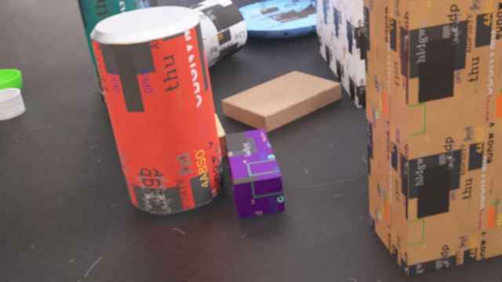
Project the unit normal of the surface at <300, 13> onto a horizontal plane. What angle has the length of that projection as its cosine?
89 degrees
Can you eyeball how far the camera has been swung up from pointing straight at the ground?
64 degrees
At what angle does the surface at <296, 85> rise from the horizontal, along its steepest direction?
0 degrees
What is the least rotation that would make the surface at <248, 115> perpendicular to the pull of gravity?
89 degrees
